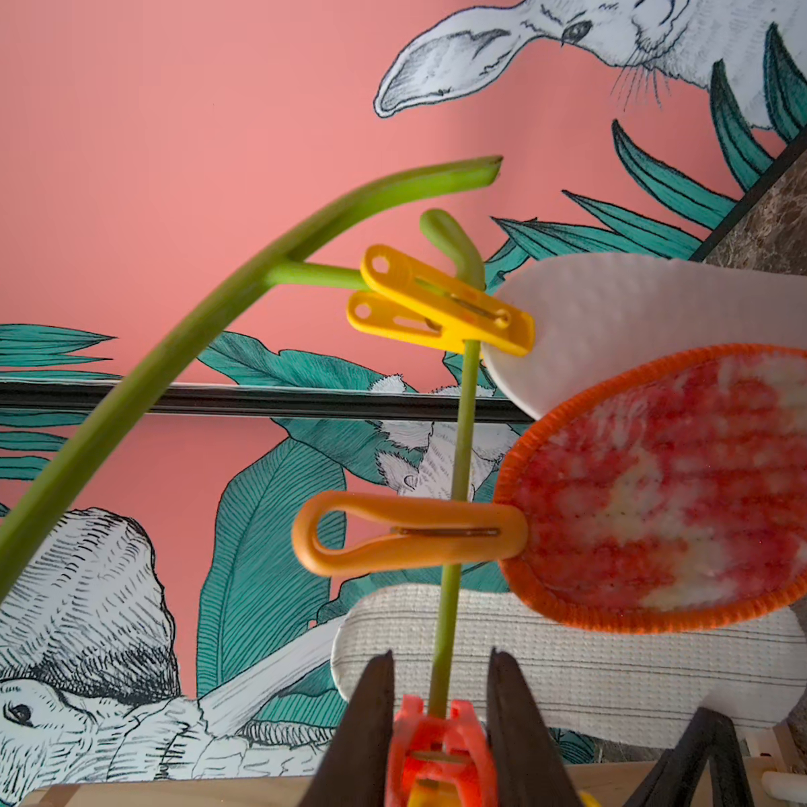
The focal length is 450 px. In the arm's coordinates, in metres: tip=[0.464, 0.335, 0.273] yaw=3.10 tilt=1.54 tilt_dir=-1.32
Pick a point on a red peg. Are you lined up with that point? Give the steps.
Red peg: at (441, 746)
Where the gripper would land if lowered straight down: (437, 672)
Error right in the picture ≈ -0.001 m
Error up in the picture ≈ -0.012 m
Picture right, in the arm's axes = (cos(yaw), sin(yaw)) = (cos(3.10), sin(3.10)) = (-0.999, 0.042)
Picture up, in the arm's axes = (-sin(yaw), cos(yaw)) = (-0.042, -0.999)
Move = error right * picture right + error up * picture up = -0.001 * (-0.999, 0.042) + (-0.012) * (-0.042, -0.999) = (0.002, 0.012) m
Target = tip + move = (0.464, 0.335) + (0.002, 0.012) = (0.466, 0.347) m
Length of the move = sqrt(0.002^2 + 0.012^2) = 0.012 m
Lined up (within 0.02 m)? 0.012 < 0.02, so yes
